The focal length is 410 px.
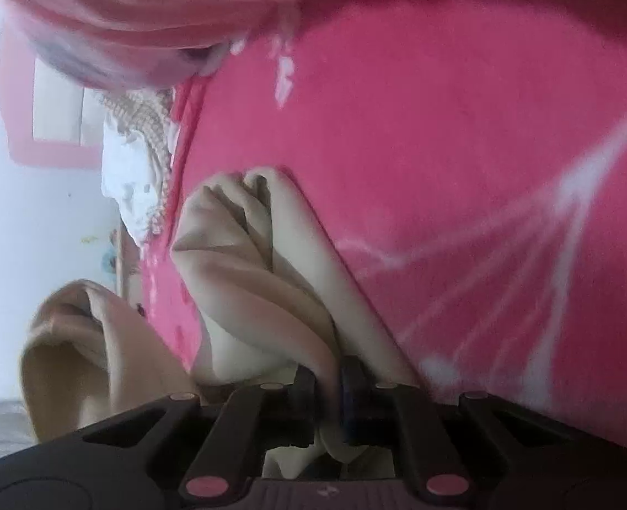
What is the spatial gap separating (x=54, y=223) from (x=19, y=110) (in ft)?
1.82

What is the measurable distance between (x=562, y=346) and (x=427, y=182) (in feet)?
0.23

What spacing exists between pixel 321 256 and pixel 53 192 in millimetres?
1712

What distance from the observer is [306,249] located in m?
0.17

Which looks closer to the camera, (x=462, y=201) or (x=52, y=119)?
(x=462, y=201)

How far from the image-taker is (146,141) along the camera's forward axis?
2.280 feet

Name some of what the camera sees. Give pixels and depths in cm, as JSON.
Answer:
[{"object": "pink bedspread", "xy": [497, 165], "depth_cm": 10.8}]

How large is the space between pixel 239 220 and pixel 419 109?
0.325 feet

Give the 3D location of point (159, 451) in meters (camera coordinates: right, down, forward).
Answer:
(-0.028, 0.035, 0.065)

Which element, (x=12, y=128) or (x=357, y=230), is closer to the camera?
(x=357, y=230)

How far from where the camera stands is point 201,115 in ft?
1.51

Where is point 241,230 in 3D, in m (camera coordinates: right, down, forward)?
(-0.033, -0.011, 0.187)

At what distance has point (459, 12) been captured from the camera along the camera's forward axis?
0.364ft

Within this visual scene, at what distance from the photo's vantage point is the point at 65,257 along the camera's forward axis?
65.28 inches

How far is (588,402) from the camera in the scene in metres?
0.08

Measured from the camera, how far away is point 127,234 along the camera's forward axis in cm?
147.2

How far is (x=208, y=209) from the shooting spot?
0.19m

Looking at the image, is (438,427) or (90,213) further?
(90,213)
